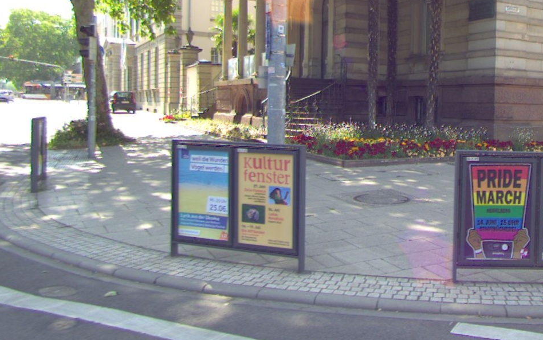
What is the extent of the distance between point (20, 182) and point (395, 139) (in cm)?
766

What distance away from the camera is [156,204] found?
26.3 feet

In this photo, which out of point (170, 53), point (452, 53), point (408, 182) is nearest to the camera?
point (408, 182)

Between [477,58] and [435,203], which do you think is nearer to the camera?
[435,203]

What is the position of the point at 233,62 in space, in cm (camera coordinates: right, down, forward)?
(-149, -427, 2360)

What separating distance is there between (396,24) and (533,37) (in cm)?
535

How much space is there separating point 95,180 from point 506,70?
11.3m

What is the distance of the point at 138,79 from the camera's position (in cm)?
4942

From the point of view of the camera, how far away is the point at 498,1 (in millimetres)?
14940

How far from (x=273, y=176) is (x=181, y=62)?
30200mm

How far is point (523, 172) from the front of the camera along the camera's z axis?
4.64 metres

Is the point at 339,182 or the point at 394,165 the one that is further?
the point at 394,165

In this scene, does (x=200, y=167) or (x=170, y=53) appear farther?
(x=170, y=53)

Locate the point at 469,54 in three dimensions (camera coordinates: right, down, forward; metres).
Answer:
(5.87, -3.26, 15.89)

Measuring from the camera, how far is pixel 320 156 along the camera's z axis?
12721mm

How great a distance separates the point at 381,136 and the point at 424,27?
7467mm

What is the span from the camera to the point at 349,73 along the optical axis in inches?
768

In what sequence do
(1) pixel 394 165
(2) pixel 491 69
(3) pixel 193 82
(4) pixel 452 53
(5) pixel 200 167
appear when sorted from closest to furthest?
(5) pixel 200 167, (1) pixel 394 165, (2) pixel 491 69, (4) pixel 452 53, (3) pixel 193 82

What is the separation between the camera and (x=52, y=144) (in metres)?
16.4

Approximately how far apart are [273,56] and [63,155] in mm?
7915

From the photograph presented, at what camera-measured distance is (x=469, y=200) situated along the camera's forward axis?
4.73m

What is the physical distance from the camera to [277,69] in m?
7.63

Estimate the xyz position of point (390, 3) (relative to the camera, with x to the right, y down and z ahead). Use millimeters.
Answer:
(3742, -5077, 17326)
